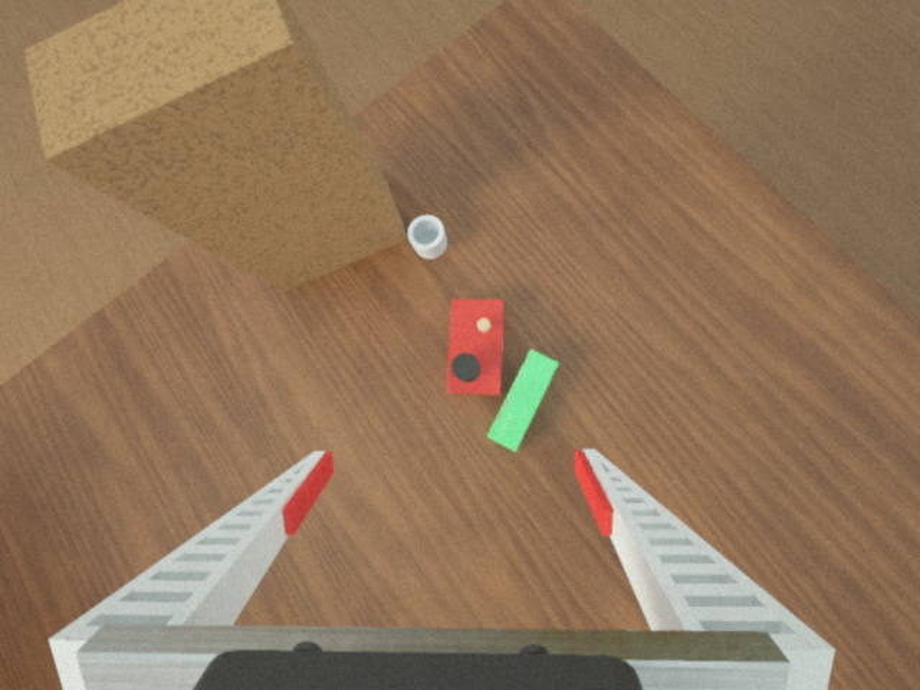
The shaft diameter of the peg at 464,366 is 21 mm.
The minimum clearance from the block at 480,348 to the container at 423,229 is 49 mm.
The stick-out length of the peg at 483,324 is 9 mm.
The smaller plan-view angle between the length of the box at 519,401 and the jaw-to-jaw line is 62 deg.
